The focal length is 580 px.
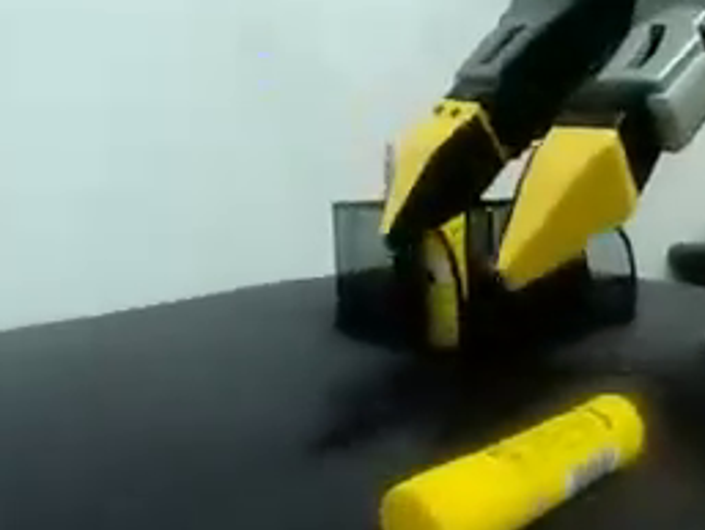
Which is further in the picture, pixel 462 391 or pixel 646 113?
pixel 462 391

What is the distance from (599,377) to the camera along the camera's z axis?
0.312m

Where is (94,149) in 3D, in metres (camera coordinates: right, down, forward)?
(-0.278, -0.135, 0.585)

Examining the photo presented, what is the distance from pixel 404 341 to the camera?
39.7cm

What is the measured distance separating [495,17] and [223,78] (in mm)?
495

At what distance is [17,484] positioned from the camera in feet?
0.642

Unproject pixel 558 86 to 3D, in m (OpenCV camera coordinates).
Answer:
(0.076, -0.069, 0.202)

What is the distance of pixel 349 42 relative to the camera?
758 millimetres

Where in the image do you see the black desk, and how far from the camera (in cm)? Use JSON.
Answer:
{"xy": [78, 503], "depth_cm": 18.3}

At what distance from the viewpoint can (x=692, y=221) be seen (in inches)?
52.11

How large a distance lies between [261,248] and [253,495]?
53.6cm

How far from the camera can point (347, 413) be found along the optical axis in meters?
0.275

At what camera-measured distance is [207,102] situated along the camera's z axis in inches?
25.79

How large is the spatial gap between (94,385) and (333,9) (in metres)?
0.601

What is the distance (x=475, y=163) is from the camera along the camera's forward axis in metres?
0.192

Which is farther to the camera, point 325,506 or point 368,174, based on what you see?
point 368,174

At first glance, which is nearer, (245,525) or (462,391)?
(245,525)

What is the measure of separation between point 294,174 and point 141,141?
0.658ft

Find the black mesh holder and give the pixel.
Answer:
[412, 289]
